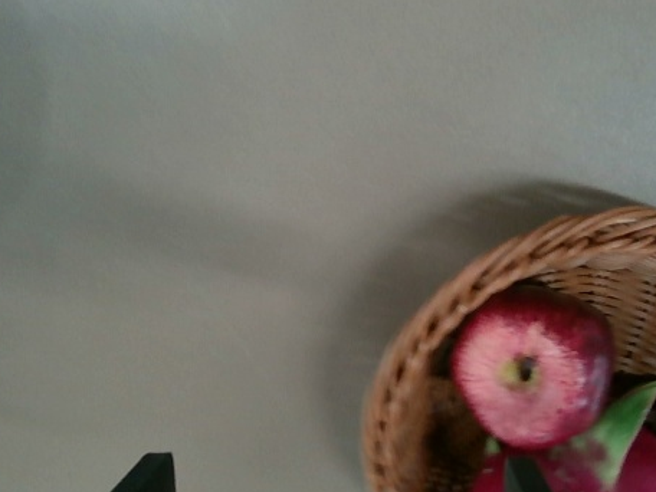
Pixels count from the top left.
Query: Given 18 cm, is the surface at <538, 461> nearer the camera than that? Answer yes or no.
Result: no
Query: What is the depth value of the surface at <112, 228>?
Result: 32.6 cm
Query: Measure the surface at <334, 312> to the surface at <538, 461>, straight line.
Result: 13.6 cm
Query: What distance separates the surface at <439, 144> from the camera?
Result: 29.6 cm
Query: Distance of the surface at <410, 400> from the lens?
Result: 28.1 cm
